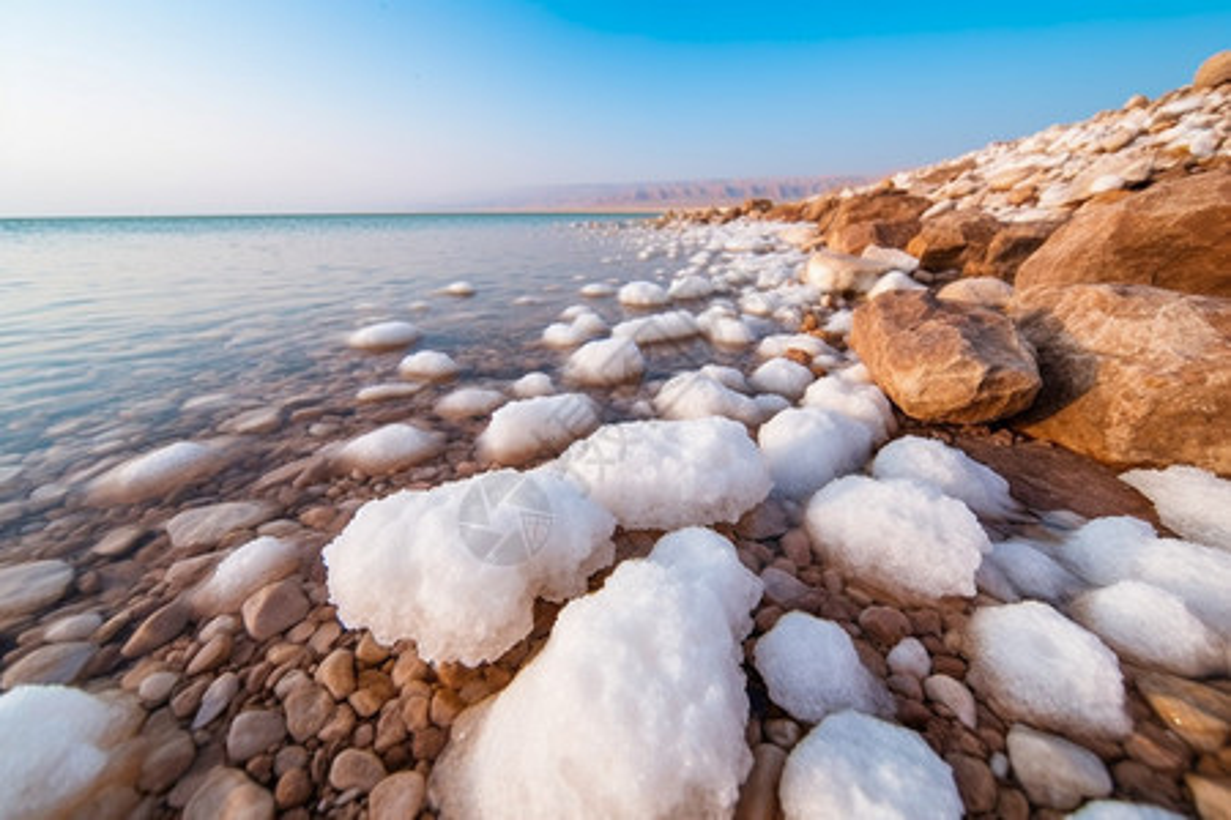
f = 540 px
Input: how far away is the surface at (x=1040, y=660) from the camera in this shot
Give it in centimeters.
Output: Approximately 52.8 centimeters
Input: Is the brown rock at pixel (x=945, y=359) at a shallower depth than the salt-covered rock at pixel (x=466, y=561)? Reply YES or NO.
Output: NO
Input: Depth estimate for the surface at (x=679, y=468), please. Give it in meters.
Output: Approximately 0.731 meters
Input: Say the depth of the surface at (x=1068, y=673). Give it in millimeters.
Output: Approximately 517 millimeters
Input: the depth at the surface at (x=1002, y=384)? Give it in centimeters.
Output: Approximately 91.3 centimeters
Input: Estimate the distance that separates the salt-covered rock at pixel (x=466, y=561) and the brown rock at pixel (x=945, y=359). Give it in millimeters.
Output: Approximately 866 millimeters
